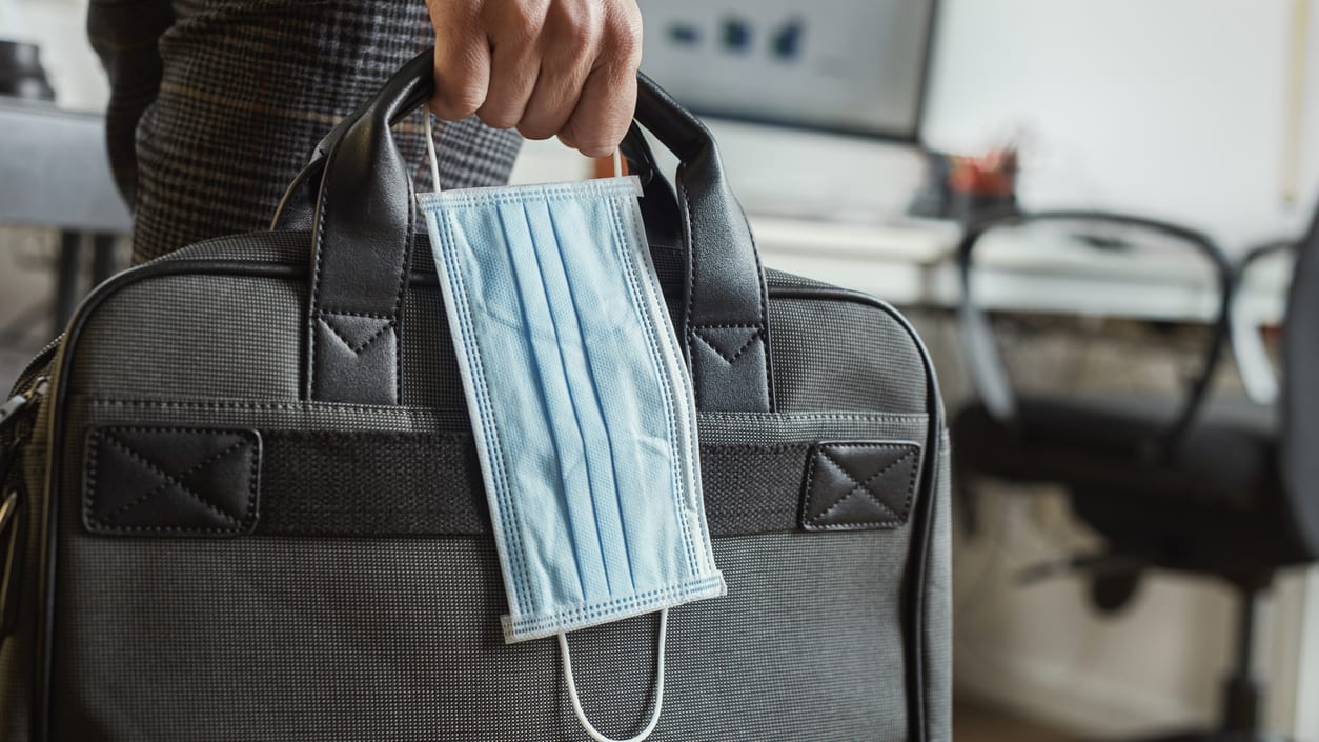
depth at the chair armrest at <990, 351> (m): 1.77
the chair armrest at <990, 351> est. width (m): 0.27
